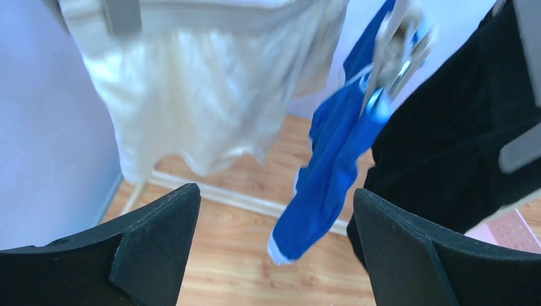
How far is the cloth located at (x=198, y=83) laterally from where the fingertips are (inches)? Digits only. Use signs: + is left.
3.1
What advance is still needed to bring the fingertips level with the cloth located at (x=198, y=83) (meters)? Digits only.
0.148
